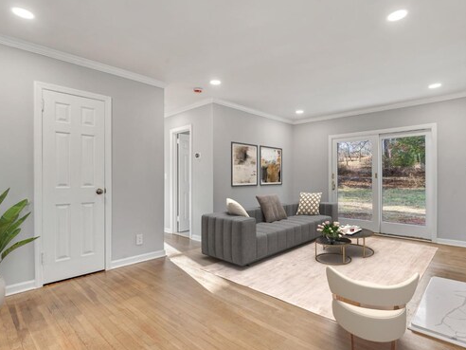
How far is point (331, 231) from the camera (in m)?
3.564
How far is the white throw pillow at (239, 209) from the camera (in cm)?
374.6
